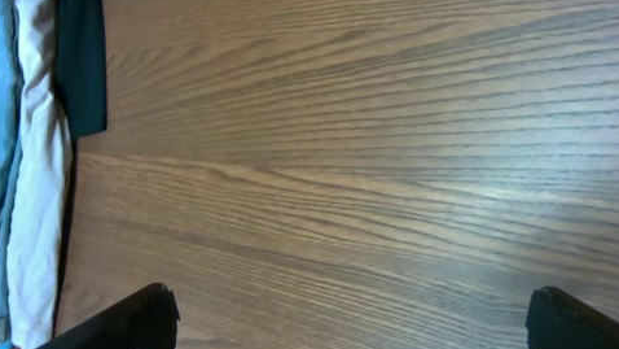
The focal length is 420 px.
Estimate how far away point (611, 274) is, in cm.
25.6
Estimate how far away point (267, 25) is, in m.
0.39
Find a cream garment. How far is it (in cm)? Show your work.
Pixel: (42, 125)
Endpoints: (20, 136), (69, 138)
Apparent span = sqrt((69 - 20)**2 + (138 - 136)**2) = 49 px
Actual span ~ 5.5 cm
Distance from the camera = focal length * actual span / apparent span = 420 * 5.5 / 49 = 47.1 cm
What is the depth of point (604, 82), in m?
0.26
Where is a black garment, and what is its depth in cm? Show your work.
Pixel: (79, 13)
Endpoints: (58, 31), (103, 28)
Apparent span = sqrt((103 - 58)**2 + (31 - 28)**2) = 45 px
Actual span ~ 5.5 cm
Distance from the camera = focal length * actual span / apparent span = 420 * 5.5 / 45 = 51.3 cm
